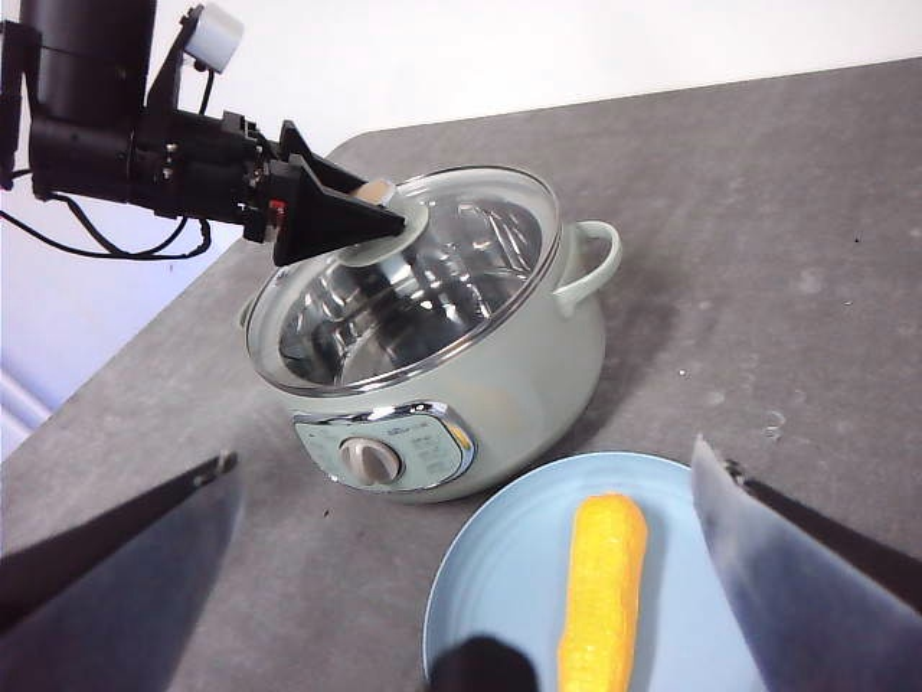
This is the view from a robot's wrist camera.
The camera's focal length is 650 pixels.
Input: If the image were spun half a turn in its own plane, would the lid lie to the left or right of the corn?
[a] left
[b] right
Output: [b]
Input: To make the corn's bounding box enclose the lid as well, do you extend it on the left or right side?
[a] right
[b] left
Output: [b]
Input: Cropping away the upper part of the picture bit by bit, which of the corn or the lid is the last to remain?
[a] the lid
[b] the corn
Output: [b]
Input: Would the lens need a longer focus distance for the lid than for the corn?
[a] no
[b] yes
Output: [b]
